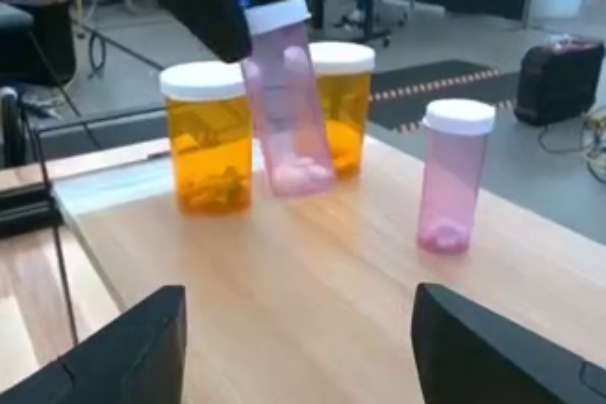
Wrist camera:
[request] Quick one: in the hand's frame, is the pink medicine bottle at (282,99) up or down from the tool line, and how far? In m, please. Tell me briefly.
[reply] You'd move 0.020 m up.
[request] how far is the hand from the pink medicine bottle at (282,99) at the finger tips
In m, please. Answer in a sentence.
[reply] Measured at the fingertips, my distance to the pink medicine bottle at (282,99) is 0.102 m.
